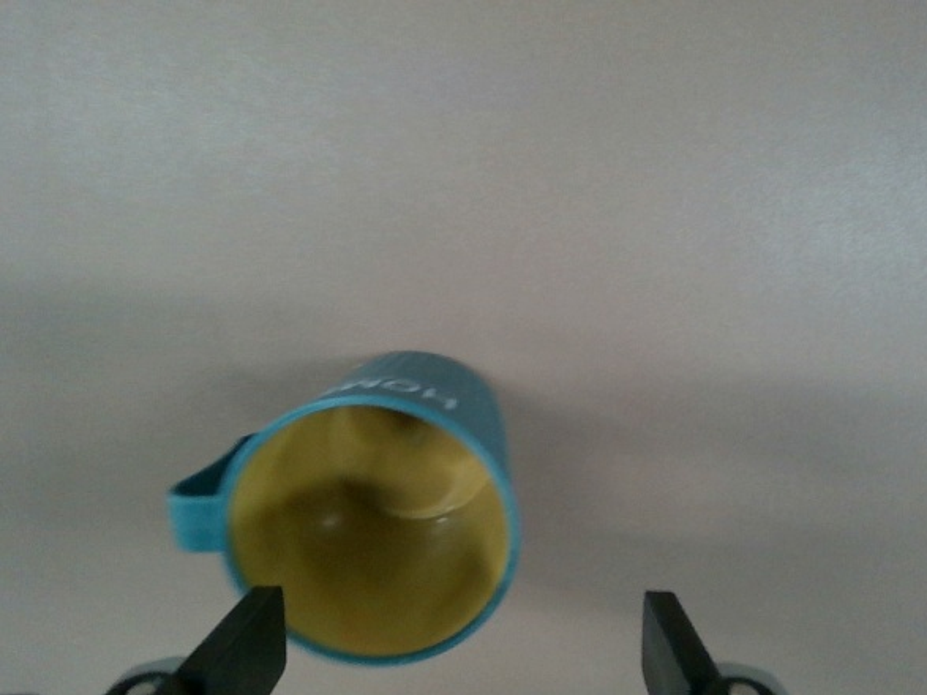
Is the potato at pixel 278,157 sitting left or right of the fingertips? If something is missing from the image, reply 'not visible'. not visible
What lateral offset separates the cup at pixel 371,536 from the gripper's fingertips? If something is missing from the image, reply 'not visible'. left: 4.4 cm
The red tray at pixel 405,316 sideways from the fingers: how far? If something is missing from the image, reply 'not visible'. not visible
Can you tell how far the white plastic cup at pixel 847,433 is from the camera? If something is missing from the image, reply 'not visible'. not visible
